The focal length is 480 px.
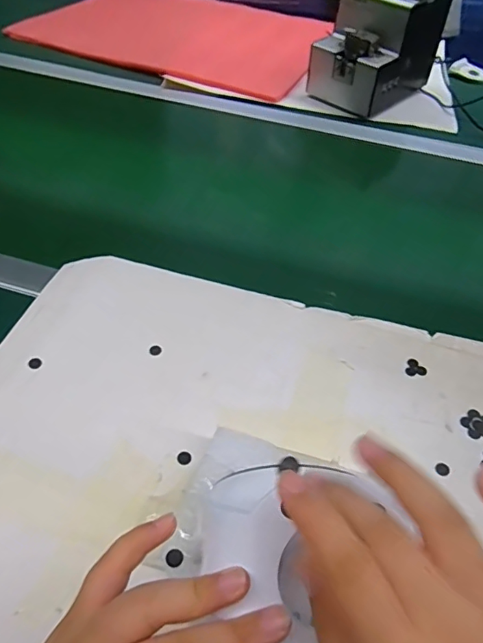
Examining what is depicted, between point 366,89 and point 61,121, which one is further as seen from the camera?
point 61,121

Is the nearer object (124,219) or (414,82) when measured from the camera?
(414,82)

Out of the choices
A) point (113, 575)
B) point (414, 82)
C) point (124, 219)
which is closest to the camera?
point (113, 575)

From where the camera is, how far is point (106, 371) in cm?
41.3

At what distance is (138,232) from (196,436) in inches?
34.78

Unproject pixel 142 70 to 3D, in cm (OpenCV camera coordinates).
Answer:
(-16.8, -42.7, 82.2)

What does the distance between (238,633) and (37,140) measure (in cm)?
94.8

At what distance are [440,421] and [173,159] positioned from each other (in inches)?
35.74

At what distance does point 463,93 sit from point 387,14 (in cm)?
29.3

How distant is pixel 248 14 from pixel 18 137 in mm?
534

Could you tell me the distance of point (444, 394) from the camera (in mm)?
411

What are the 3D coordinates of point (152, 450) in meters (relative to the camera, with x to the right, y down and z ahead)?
(-0.069, 0.099, 0.365)

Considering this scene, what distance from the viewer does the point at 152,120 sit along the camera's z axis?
1.030 m

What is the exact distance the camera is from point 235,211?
4.037 ft

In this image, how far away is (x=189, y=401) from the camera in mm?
396

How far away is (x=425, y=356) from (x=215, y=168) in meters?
0.864

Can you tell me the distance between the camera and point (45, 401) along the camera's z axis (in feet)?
1.272

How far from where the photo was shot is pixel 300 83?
830mm

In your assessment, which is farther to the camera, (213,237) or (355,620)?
(213,237)

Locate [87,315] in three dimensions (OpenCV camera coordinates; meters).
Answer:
(-0.144, -0.006, 0.447)

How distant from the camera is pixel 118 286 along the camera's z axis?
470 millimetres

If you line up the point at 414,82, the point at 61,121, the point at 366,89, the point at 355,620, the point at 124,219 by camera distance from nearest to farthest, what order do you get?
the point at 355,620, the point at 366,89, the point at 414,82, the point at 61,121, the point at 124,219

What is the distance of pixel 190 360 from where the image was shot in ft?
1.387
